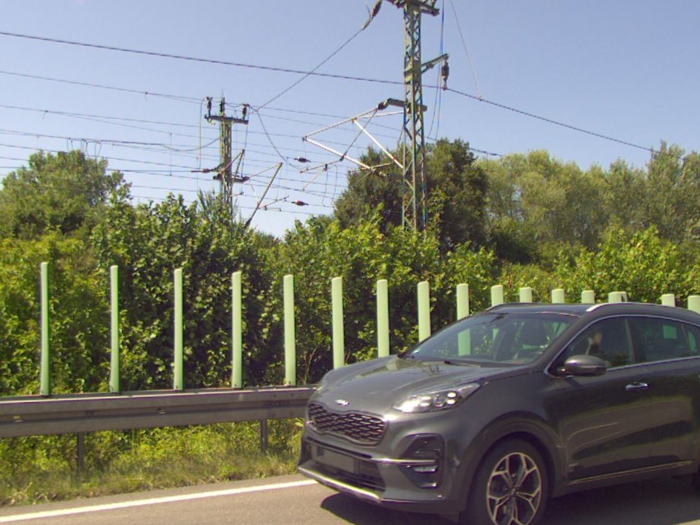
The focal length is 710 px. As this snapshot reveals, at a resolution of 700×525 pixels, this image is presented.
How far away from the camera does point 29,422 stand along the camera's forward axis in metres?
5.92

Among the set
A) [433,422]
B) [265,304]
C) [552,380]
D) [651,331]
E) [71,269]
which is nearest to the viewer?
[552,380]

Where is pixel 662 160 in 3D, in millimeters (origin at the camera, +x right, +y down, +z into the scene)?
(30297, -9440, 73378)

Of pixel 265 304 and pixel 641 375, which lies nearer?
pixel 641 375

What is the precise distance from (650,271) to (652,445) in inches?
475

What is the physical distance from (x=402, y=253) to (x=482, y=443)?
27.1 ft

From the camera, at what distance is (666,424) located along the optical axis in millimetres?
5875

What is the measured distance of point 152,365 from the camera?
9.46 m

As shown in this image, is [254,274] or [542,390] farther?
[254,274]

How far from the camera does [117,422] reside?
21.0 feet

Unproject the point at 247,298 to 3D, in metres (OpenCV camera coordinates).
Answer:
(-1.64, 0.55, 11.11)

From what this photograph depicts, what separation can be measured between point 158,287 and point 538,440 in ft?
21.4

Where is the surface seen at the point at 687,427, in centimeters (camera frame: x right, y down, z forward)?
(282, 135, 619)

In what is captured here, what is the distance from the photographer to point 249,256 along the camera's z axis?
11.4 metres

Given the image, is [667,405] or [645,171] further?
[645,171]

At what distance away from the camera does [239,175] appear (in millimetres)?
31939

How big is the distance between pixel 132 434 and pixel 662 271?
12.5 m

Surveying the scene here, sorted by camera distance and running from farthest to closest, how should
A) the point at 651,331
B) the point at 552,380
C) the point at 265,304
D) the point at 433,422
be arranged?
the point at 265,304 > the point at 651,331 > the point at 433,422 > the point at 552,380

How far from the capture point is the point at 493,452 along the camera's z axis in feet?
17.4

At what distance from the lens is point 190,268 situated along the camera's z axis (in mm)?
10926

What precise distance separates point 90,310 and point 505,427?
6.33 m

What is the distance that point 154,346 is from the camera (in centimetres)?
979

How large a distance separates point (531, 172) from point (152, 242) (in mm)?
59030
